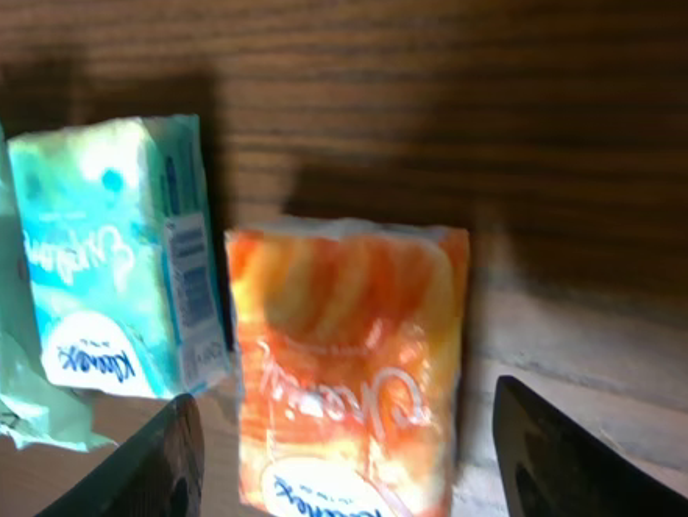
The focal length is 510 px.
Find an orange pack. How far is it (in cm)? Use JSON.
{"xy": [347, 286], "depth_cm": 10.1}
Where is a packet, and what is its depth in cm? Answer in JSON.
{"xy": [111, 185], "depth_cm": 12.4}
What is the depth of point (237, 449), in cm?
15.9
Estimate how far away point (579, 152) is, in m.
0.107
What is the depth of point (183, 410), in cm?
8.2
